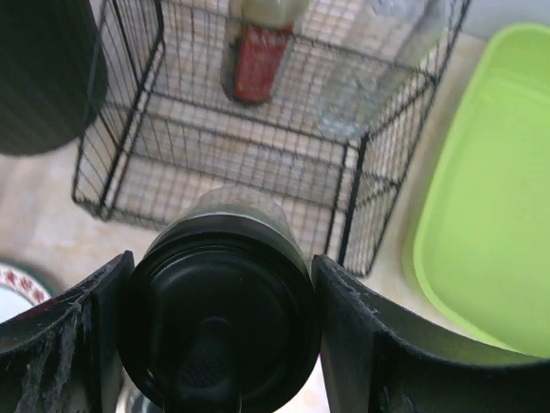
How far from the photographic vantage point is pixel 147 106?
470 millimetres

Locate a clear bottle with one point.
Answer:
[377,69]

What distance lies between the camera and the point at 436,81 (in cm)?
31.5

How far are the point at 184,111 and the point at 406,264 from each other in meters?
0.300

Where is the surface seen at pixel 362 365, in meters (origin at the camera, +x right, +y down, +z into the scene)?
(0.019, 0.035, 0.092)

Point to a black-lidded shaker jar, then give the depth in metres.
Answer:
(220, 332), 0.110 metres

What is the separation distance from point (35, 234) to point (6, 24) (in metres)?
0.244

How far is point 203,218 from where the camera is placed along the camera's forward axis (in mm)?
125

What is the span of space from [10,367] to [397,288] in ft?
1.501

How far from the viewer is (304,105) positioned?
0.500 m

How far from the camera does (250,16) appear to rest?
306 millimetres

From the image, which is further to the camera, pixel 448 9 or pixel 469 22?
pixel 469 22

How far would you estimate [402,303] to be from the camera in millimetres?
472

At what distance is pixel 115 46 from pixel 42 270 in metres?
0.271

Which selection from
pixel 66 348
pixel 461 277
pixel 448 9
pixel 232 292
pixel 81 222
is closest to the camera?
pixel 66 348

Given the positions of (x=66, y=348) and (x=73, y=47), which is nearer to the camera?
(x=66, y=348)

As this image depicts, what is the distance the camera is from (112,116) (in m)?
0.460

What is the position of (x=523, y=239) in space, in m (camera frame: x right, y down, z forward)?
(0.293, 0.039, 0.513)

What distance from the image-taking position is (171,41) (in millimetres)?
493
